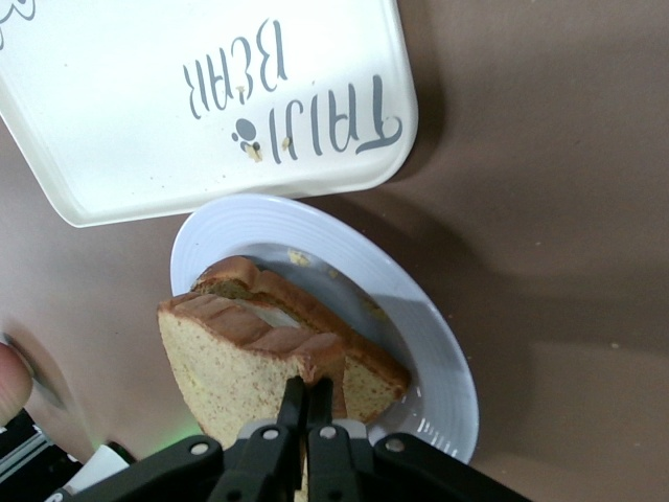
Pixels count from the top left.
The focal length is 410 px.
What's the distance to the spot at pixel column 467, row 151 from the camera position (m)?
The estimated depth of the spot at pixel column 467, row 151 from the camera is 0.173 m.
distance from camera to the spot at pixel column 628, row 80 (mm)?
The estimated depth of the spot at pixel column 628, row 80 from the camera is 135 mm.
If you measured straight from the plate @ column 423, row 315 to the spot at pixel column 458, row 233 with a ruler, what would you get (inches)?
Between the plate @ column 423, row 315 and the spot at pixel column 458, row 233, the distance is 1.7 in.
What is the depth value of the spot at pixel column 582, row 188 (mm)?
Looking through the camera, the spot at pixel column 582, row 188 is about 156 mm away.
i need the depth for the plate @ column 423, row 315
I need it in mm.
The distance from the camera to the plate @ column 423, row 315 is 182 mm.
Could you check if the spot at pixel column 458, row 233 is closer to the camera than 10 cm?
no
